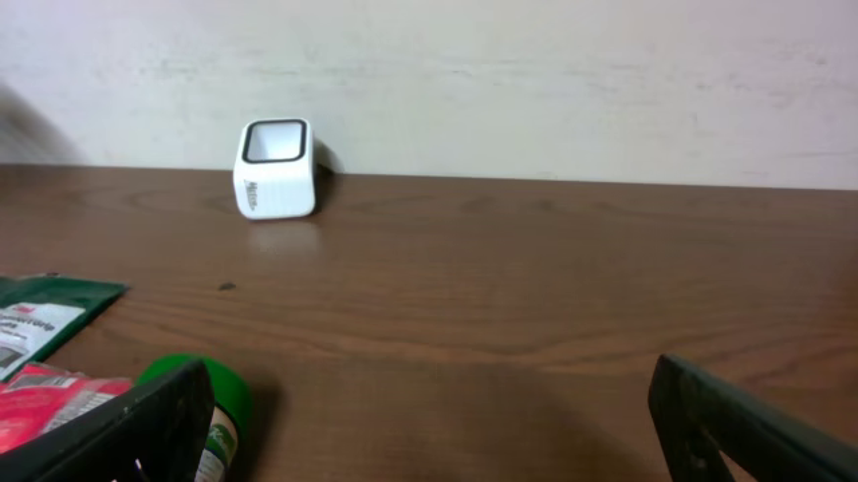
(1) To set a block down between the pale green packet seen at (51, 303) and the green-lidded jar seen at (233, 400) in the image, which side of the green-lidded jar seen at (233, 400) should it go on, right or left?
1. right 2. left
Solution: 2
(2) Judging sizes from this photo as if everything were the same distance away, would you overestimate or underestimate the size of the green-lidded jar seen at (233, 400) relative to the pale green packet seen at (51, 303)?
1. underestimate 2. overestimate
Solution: 2
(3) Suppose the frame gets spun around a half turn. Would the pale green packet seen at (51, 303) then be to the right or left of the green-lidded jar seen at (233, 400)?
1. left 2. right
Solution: 2
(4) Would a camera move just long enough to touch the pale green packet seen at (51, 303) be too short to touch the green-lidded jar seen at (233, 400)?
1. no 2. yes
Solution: 1
